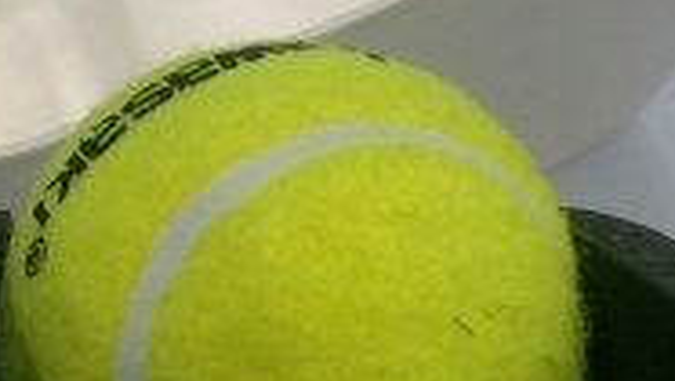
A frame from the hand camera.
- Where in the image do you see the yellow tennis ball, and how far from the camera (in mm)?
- x=292, y=335, 70 mm
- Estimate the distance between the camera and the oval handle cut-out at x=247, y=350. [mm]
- not in this picture
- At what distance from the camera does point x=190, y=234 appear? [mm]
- ~73 mm
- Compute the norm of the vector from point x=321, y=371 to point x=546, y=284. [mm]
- ~28 mm
